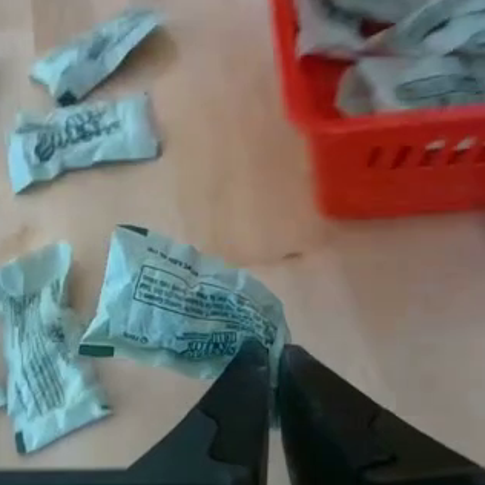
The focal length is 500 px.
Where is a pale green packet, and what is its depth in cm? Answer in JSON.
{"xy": [59, 398], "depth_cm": 13.6}
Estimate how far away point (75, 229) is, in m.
0.166
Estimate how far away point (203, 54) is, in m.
0.199
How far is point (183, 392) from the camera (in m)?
0.139
